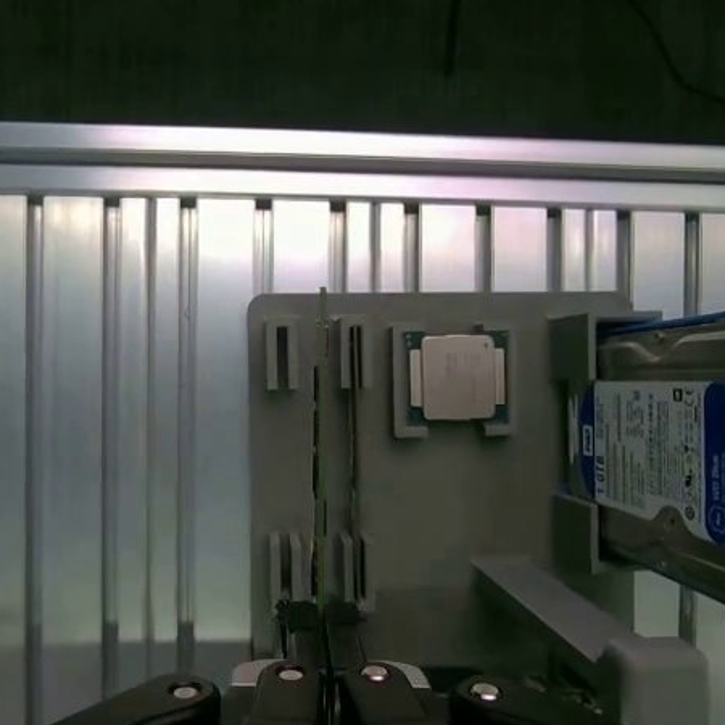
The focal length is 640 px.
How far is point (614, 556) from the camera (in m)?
0.297
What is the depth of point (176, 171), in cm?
33.4
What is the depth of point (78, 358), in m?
0.331
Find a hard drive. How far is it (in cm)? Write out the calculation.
Position in the image: (693, 411)
Opposite edges: (687, 321), (687, 584)
Size in the image = 584 - 321 = 263 px
True size ≈ 10.2 cm
Distance = focal length × true size / size in the image = 640 × 10.2 / 263 = 24.8 cm
